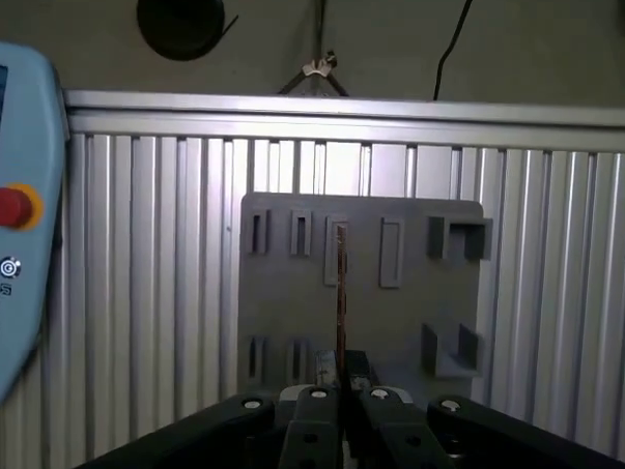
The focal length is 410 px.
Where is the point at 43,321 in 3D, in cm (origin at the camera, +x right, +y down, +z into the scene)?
(-23.8, 7.7, 35.3)

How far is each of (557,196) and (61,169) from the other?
416 mm

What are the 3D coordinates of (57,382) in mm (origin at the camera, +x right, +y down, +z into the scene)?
(-226, 131, 354)

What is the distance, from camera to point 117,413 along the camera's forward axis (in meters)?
0.357

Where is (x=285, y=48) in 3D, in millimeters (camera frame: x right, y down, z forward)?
(-75, -513, 1126)

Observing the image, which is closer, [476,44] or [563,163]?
[563,163]

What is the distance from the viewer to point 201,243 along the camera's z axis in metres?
0.351

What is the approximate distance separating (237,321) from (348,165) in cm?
16.4

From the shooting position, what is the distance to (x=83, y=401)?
354mm

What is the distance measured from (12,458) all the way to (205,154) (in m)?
0.322

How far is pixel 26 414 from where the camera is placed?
35.5 centimetres

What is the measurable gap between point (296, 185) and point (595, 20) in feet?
4.071

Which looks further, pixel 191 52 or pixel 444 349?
pixel 191 52

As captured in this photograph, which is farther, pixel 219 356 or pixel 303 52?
pixel 303 52

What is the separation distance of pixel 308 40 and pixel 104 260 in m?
0.969

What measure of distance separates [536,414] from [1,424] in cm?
48.3

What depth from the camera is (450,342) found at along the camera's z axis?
13.95 inches

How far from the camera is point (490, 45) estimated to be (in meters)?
1.132

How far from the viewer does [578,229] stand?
362 mm

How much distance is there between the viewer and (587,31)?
1.137 meters

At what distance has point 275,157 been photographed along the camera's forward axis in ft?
1.152
